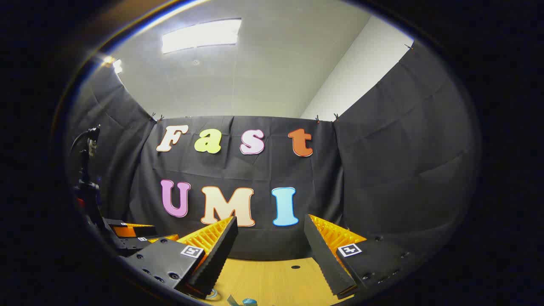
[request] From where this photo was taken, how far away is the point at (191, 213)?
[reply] 73 cm.
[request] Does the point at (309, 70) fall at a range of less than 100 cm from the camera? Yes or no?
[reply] No.
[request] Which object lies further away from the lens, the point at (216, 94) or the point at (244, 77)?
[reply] The point at (216, 94).
